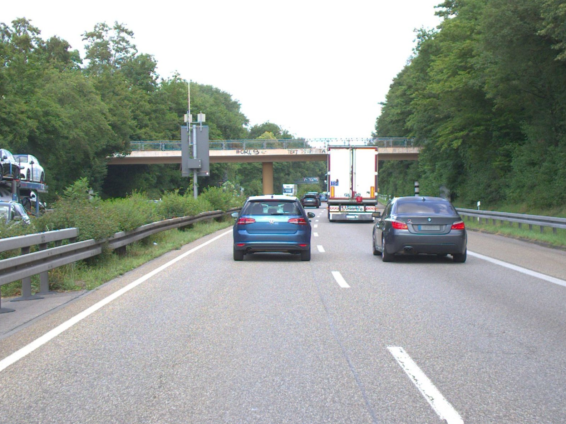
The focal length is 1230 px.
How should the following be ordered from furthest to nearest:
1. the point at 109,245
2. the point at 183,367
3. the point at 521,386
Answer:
the point at 109,245 → the point at 183,367 → the point at 521,386

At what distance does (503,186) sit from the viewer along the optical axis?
229 ft

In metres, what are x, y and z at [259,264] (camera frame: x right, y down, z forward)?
(-0.53, 1.14, 26.91)

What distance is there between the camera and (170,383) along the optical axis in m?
10.2

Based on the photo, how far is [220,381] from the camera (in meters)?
10.2

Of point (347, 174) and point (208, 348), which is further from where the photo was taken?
point (347, 174)

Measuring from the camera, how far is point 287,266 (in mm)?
26326

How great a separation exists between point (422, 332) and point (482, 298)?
189 inches

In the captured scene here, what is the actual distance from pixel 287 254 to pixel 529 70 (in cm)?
3389

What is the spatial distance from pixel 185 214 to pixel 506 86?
68.0 ft

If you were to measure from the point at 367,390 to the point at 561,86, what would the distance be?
163ft

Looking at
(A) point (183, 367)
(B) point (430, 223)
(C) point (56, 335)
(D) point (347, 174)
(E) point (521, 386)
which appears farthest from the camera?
(D) point (347, 174)

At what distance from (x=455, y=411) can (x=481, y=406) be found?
31cm

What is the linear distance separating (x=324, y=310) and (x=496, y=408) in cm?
777

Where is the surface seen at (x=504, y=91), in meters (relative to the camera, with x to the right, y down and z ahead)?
(10.59, -5.72, 58.62)

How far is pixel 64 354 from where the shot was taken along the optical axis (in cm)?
1196

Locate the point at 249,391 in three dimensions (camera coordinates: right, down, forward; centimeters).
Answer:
(-27, 142, 973)

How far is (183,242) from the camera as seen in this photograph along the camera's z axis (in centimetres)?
3678

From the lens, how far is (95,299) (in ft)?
59.6

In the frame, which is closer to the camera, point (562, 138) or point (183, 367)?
point (183, 367)

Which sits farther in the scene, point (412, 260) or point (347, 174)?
point (347, 174)

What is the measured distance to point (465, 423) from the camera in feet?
27.7

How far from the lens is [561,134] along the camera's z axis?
5721 centimetres
